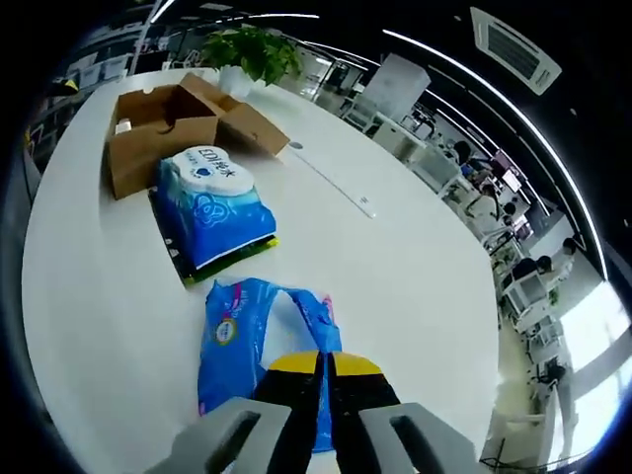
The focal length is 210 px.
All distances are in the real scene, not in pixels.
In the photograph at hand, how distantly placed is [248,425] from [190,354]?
12.0cm

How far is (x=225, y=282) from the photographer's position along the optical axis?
0.182 metres

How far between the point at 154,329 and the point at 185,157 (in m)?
0.170

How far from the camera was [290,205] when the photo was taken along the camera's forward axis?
296mm

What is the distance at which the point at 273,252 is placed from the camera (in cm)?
23.1

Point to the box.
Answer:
(163, 123)

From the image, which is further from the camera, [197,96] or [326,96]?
[326,96]

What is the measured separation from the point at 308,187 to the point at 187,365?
0.316m

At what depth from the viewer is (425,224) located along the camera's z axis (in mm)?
497

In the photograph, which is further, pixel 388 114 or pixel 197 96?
pixel 388 114

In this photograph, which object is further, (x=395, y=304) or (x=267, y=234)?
(x=395, y=304)

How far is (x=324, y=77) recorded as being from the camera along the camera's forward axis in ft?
14.643

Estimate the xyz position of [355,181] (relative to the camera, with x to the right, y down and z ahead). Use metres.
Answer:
(0.066, -0.165, 0.452)

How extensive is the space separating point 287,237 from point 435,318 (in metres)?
0.258

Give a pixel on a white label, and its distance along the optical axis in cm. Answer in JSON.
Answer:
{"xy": [209, 170], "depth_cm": 16.5}

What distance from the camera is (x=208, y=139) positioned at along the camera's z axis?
21.6 cm

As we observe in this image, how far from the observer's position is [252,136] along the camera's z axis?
0.888 feet

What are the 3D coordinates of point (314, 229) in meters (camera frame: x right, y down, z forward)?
(-0.016, -0.033, 0.287)

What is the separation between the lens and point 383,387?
7.0cm
